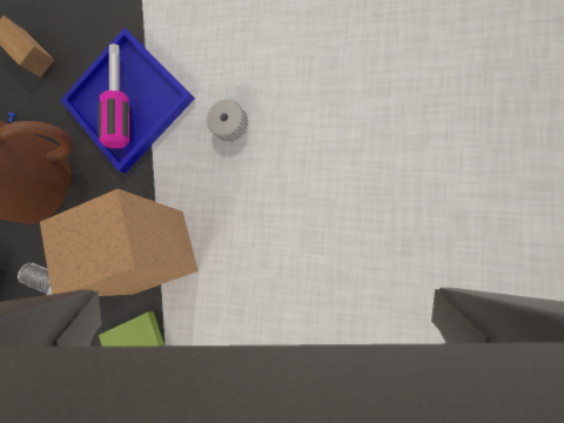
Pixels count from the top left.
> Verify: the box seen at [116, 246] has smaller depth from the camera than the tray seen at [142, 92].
yes
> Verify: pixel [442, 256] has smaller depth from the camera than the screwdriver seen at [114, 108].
yes
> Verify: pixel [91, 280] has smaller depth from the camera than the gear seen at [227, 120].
yes
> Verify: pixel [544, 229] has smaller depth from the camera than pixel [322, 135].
yes
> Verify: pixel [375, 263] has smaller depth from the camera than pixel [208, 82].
yes
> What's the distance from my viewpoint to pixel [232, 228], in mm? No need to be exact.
334
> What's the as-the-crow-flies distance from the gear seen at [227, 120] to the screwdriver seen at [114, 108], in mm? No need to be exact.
103
